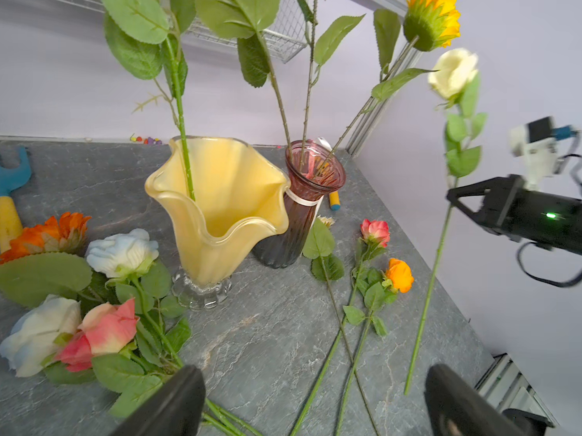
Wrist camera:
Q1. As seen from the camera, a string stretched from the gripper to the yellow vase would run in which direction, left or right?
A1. left

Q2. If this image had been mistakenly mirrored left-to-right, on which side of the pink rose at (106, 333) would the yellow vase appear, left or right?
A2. left

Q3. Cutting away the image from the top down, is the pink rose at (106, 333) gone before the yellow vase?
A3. no

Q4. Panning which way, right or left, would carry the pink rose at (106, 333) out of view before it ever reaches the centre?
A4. right

